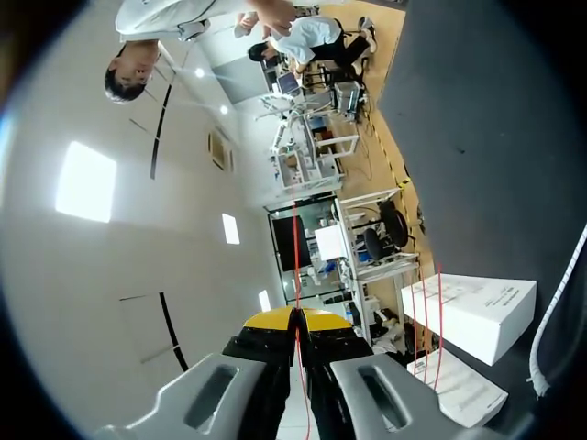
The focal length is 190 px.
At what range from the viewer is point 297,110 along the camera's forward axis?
91.37 inches

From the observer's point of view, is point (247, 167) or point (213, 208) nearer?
point (213, 208)

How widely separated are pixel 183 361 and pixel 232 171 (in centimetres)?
402.5

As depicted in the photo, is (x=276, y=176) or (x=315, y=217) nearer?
(x=276, y=176)

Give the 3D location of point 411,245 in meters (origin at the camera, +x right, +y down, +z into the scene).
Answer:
(1.257, 0.234, 1.878)

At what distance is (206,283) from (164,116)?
2.482 m

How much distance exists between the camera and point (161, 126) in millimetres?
1873

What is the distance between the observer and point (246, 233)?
4.538 metres

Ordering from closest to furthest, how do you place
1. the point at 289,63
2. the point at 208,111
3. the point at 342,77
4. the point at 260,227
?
the point at 289,63 < the point at 342,77 < the point at 208,111 < the point at 260,227

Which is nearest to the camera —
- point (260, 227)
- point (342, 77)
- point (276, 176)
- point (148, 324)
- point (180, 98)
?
point (148, 324)

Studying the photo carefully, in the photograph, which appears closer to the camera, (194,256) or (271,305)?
(194,256)

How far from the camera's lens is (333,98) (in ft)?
6.812

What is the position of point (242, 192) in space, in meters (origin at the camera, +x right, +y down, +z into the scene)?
(-1.427, -0.825, 4.798)

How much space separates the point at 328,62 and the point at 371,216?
2533 millimetres

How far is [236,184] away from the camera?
14.652ft

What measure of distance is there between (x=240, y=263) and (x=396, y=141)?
384.5 cm

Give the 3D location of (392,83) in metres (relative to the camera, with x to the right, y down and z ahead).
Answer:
(0.224, -0.335, 0.331)

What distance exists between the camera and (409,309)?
12.68 inches

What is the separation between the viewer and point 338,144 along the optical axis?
383.5cm

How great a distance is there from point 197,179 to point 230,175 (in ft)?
4.831

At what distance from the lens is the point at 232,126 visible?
4685 mm

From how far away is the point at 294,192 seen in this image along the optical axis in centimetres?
495.7

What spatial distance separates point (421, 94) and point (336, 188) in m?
4.791
